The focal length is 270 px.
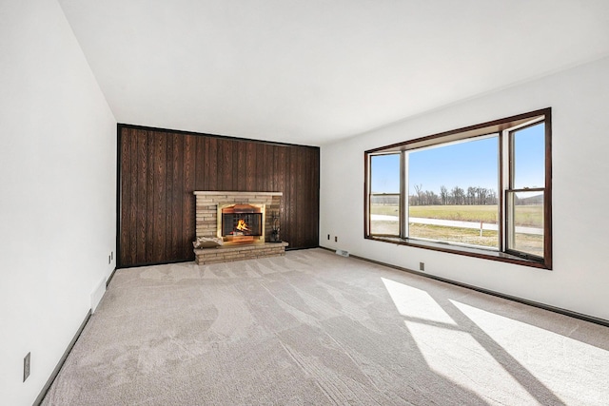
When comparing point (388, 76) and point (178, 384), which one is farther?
point (388, 76)

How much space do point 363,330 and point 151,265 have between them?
4097 mm

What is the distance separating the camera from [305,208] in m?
6.64

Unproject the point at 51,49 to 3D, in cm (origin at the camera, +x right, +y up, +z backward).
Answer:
(-167, 101, -177)

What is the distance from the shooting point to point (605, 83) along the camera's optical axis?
2.58 metres

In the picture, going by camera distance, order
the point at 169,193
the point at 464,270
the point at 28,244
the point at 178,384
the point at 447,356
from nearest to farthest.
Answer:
the point at 28,244 < the point at 178,384 < the point at 447,356 < the point at 464,270 < the point at 169,193

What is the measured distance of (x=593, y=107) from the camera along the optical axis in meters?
2.65

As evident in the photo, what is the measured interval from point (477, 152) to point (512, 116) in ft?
2.81

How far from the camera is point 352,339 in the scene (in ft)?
7.55

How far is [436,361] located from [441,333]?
50 cm

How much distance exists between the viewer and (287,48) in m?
2.40

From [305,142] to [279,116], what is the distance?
1.92m

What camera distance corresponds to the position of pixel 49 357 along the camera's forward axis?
5.71 ft

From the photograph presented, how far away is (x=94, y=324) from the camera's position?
254 cm

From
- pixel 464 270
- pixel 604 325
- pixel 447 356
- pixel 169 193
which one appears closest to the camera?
pixel 447 356

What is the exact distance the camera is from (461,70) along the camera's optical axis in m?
2.80

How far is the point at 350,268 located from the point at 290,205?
2.34 meters

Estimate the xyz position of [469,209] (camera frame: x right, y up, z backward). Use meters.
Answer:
(2.53, -0.10, -4.11)

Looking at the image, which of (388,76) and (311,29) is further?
(388,76)

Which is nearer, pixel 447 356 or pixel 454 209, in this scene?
pixel 447 356

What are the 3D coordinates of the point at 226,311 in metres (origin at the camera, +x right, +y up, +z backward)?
(-0.84, -1.17, -2.89)

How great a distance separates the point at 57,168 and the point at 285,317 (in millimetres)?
2268

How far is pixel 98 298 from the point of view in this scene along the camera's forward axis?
304 cm
